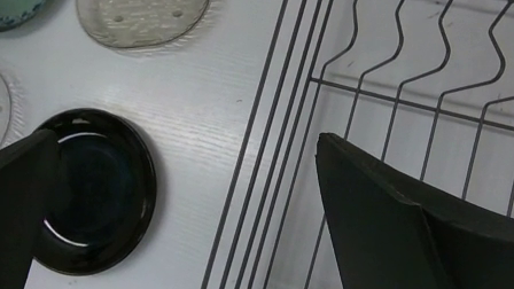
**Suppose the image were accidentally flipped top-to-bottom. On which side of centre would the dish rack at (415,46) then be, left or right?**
right

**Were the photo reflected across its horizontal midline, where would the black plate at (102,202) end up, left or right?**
left

